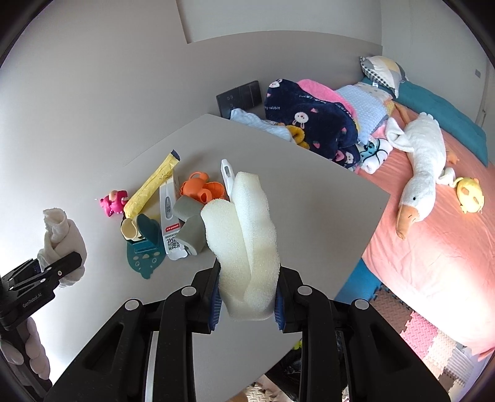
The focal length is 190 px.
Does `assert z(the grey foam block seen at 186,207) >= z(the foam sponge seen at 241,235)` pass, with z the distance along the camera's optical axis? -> yes
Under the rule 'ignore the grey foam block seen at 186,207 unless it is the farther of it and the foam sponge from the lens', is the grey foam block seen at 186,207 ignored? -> no
